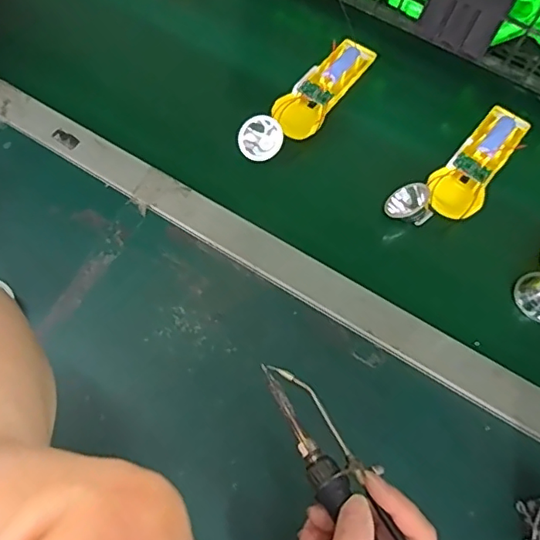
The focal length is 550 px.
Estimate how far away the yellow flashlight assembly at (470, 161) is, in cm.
54.6
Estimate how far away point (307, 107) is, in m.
0.58
